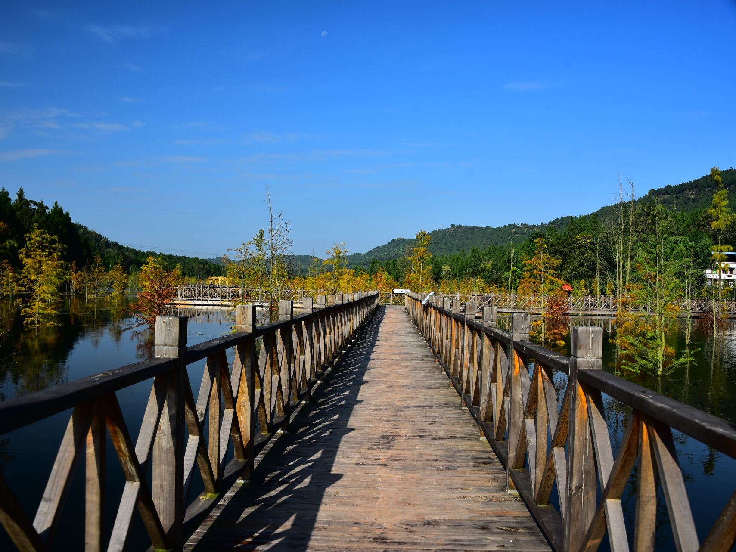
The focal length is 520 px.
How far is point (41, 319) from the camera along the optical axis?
968 inches

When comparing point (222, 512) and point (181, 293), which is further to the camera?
point (181, 293)

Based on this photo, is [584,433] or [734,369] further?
[734,369]

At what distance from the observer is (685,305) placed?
1365 inches

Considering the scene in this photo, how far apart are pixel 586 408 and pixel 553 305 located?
2595cm

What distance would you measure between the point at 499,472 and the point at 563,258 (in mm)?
56229

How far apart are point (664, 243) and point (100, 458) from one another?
1764cm

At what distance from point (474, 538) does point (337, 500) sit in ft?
2.78

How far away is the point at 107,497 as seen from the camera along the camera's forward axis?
24.3 feet

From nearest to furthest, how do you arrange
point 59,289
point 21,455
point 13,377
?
1. point 21,455
2. point 13,377
3. point 59,289

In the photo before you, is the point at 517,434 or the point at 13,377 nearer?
the point at 517,434

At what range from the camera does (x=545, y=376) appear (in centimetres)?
275

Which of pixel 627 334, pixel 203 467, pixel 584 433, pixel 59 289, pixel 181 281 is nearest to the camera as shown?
pixel 584 433

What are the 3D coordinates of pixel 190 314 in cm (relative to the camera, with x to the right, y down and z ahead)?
(-1345, 295, 3918)

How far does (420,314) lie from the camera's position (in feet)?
46.0

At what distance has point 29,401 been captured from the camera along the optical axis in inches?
51.1

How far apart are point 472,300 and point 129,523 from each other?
4635mm

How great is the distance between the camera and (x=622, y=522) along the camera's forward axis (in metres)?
1.79

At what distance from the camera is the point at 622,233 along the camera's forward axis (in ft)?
79.9

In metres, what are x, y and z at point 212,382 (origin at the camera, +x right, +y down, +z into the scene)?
(-0.81, 0.55, 2.71)

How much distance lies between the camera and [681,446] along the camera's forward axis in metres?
10.8

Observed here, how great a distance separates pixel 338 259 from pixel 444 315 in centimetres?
2851

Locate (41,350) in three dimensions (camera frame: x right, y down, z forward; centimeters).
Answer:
(-1175, 268, 1872)
